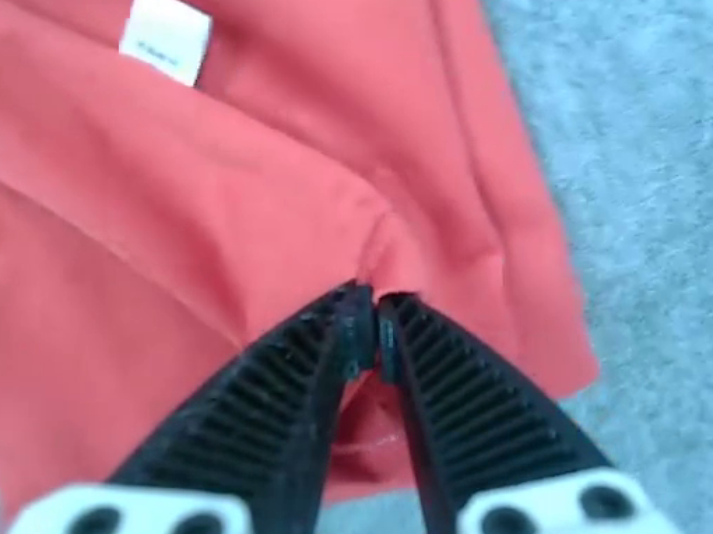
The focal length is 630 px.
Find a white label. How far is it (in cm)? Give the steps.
Location: (164, 32)
Opposite edges: (151, 66), (183, 1)
Size in the image = √((183 - 151)² + (66 - 1)²) = 72 px
Real size ≈ 1.6 cm
Distance from the camera = focal length × real size / size in the image = 630 × 1.6 / 72 = 14.0 cm
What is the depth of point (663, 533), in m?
0.072
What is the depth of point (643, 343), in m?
0.187
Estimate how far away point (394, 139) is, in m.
0.138
